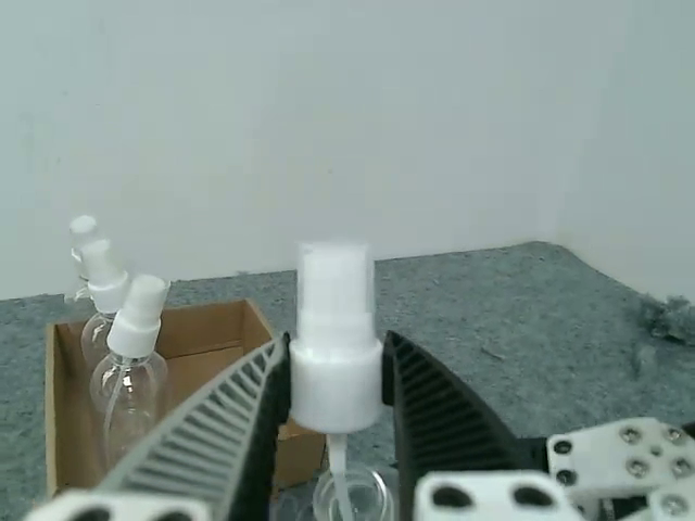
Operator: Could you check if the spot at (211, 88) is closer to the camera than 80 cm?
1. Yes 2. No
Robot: 1.
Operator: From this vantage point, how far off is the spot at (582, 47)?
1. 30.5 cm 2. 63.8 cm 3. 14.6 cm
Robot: 2.
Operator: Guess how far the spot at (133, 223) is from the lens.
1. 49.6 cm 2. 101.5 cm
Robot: 1.
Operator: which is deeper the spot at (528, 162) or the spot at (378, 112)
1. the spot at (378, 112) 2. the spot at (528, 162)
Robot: 2.
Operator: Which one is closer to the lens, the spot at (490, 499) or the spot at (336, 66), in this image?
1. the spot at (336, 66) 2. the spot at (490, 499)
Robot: 2.
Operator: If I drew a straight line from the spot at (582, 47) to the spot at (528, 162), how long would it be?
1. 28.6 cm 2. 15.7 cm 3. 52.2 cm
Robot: 2.
